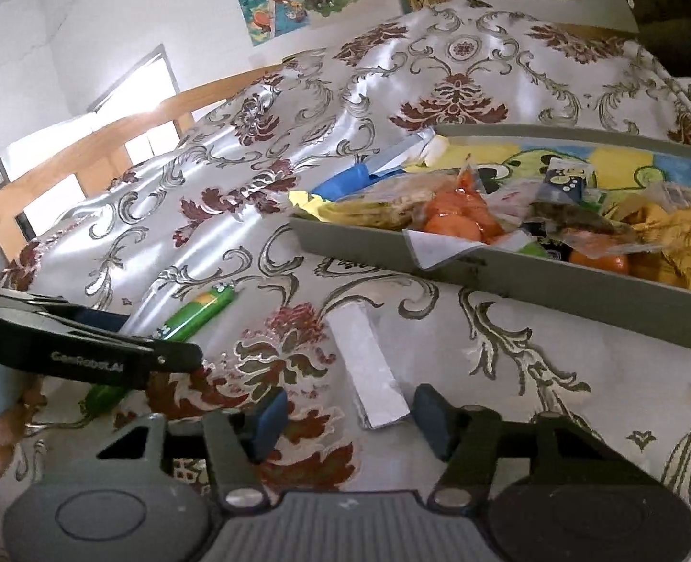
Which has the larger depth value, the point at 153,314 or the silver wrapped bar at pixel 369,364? the point at 153,314
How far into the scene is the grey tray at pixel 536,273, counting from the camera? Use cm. 15 cm
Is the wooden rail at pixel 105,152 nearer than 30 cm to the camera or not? no
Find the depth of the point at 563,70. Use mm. 372 mm
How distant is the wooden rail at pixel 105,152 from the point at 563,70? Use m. 0.76 m
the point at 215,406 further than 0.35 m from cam no
